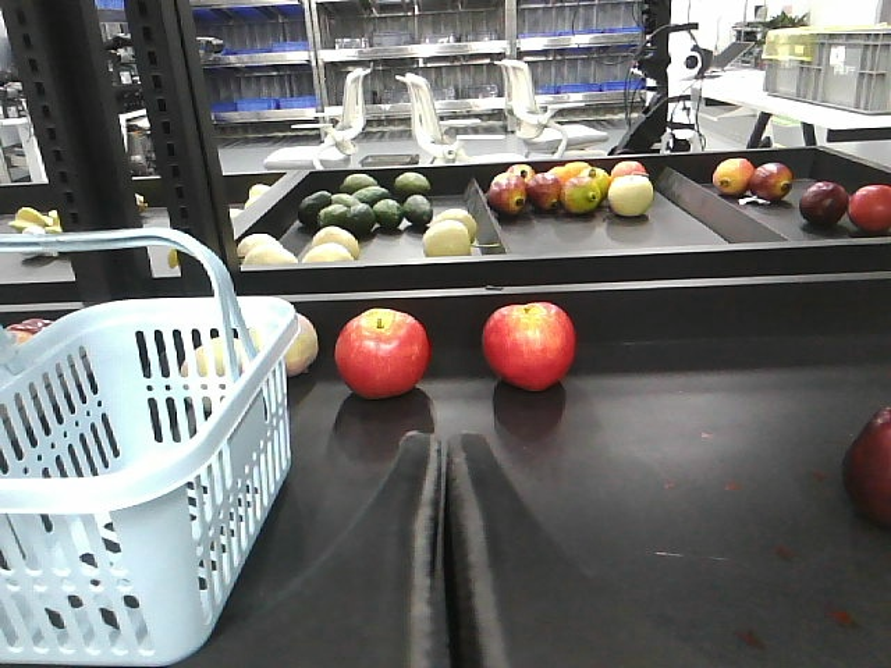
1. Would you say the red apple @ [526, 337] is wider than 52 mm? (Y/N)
Y
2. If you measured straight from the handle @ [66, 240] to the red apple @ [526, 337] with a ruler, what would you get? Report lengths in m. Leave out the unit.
0.415
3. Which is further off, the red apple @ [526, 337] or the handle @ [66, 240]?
red apple
